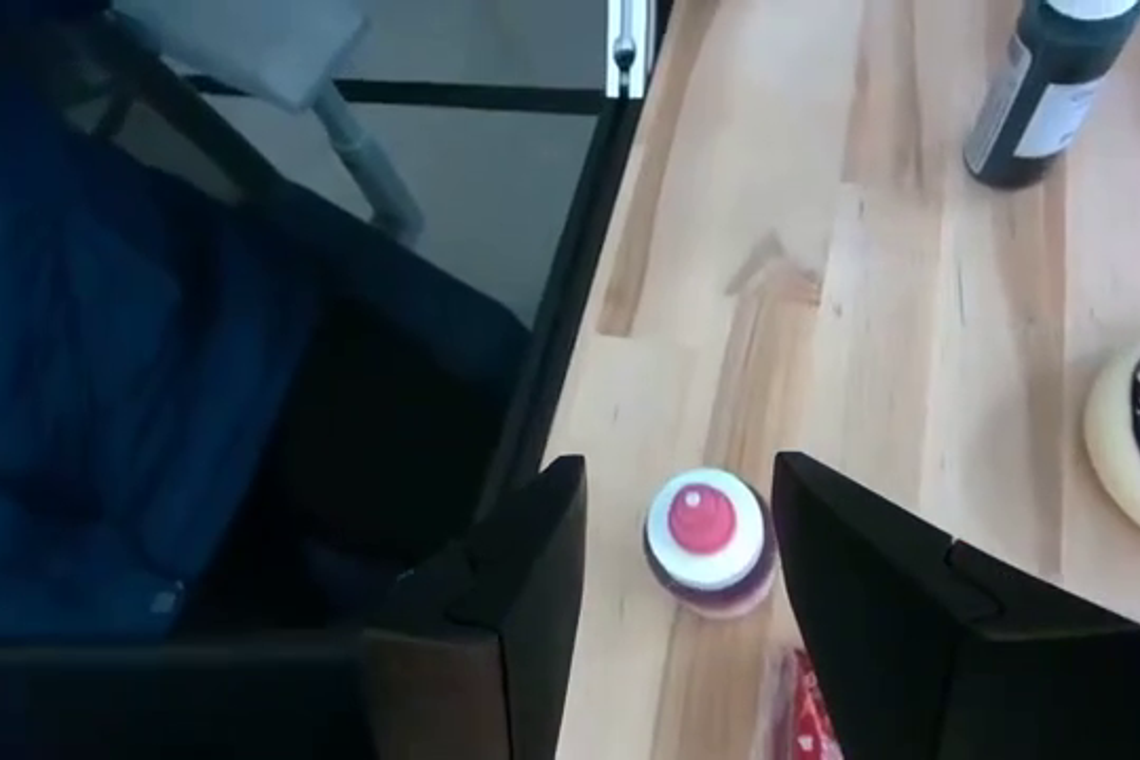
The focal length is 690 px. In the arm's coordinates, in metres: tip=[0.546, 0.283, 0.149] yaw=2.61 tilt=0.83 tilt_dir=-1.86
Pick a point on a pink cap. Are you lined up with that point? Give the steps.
Pink cap: pixel (701, 518)
Going straight down, the gripper lands at: (735, 553)
Offset right in the picture ~ -0.006 m
Offset up in the picture ~ 0.007 m
Picture right, in the arm's axes = (cos(yaw), sin(yaw)) = (cos(2.61), sin(2.61)) = (-0.862, 0.507)
Picture up, in the arm's axes = (-sin(yaw), cos(yaw)) = (-0.507, -0.862)
Move = offset right * picture right + offset up * picture up = -0.006 * (-0.862, 0.507) + 0.007 * (-0.507, -0.862) = (0.002, -0.009) m
New position = tip + move = (0.546, 0.283) + (0.002, -0.009) = (0.548, 0.274) m
Length of the move = sqrt(0.002**2 + (-0.009)**2) = 0.009 m
Lined up (within 0.02 m)? 0.009 < 0.02, so yes
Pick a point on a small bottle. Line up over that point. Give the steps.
Small bottle: pixel (1071, 34)
Going straight down, the gripper lands at: (735, 553)
Offset right in the picture ~ 0.113 m
Offset up in the picture ~ 0.161 m
Picture right, in the arm's axes = (cos(yaw), sin(yaw)) = (cos(2.61), sin(2.61)) = (-0.862, 0.507)
Picture up, in the arm's axes = (-sin(yaw), cos(yaw)) = (-0.507, -0.862)
Move = offset right * picture right + offset up * picture up = 0.113 * (-0.862, 0.507) + 0.161 * (-0.507, -0.862) = (-0.179, -0.081) m
New position = tip + move = (0.546, 0.283) + (-0.179, -0.081) = (0.367, 0.202) m
Length of the move = sqrt((-0.179)**2 + (-0.081)**2) = 0.196 m
Lined up before the move (within 0.02 m)? 0.196 >= 0.02, so no
